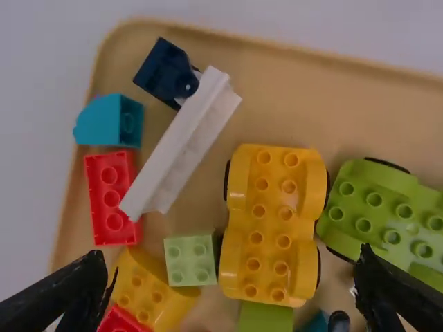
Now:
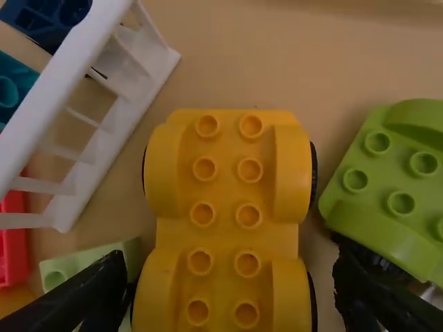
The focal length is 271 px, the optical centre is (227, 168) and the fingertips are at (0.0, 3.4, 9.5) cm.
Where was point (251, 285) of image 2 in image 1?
[285, 253]
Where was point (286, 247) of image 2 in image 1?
[307, 233]
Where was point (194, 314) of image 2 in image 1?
[251, 266]
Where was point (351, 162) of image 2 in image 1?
[333, 200]
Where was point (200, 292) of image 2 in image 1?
[255, 255]
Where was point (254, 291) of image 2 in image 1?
[286, 257]
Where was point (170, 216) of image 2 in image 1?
[240, 211]
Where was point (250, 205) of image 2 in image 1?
[287, 207]
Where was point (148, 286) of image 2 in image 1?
[226, 251]
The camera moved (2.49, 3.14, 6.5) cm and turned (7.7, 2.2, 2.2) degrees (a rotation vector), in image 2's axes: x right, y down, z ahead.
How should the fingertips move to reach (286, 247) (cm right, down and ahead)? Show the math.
Same point in image 1: (307, 233)
Lens distortion: small
Without the rotation = (307, 233) rotated by (-7.7, -2.2, -2.2) degrees = (302, 269)
Disparity in y = 269 - 247 = 22 px
Pixels from centre = 269 - 168 = 101 px
Depth = (focal length · move down - pixels from centre · move ahead) / disparity = (271 · 3.14 - 101 · 6.5) / 22 = (850.94 - 656.5) / 22 = 194.44 / 22 = 8.8 cm
Right of the camera = (x - centre x) · depth / focal length = (286 - 227) · 8.8 / 271 = 1.9 cm
Down from the camera = (y - centre y) · depth / focal length = (247 - 168) · 8.8 / 271 = 2.6 cm
From the fingertips = (right, down, depth) - fingertips = (1.9, 2.6, 8.8) - (0.0, 3.4, 9.5) = (1.9, -0.8, -0.7) cm
Would the fingertips close on that exact spot? maybe
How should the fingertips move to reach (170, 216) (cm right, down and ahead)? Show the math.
Same point in image 1: (240, 211)
Lens distortion: small
Without the rotation = (240, 211) rotated by (-7.7, -2.2, -2.2) degrees = (232, 249)
Disparity in x = 232 - 170 = 62 px
Pixels from centre = 232 - 227 = 5 px
Depth = (focal length · move right - pixels from centre · move ahead) / disparity = (271 · 2.49 - 5 · 6.5) / 62 = (674.79 - 32.5) / 62 = 642.29 / 62 = 10.4 cm
Right of the camera = (x - centre x) · depth / focal length = (170 - 227) · 10.4 / 271 = -2.2 cm
Down from the camera = (y - centre y) · depth / focal length = (216 - 168) · 10.4 / 271 = 1.8 cm
From the fingertips = (right, down, depth) - fingertips = (-2.2, 1.8, 10.4) - (0.0, 3.4, 9.5) = (-2.2, -1.6, 0.9) cm
Would the fingertips close on that exact spot? no
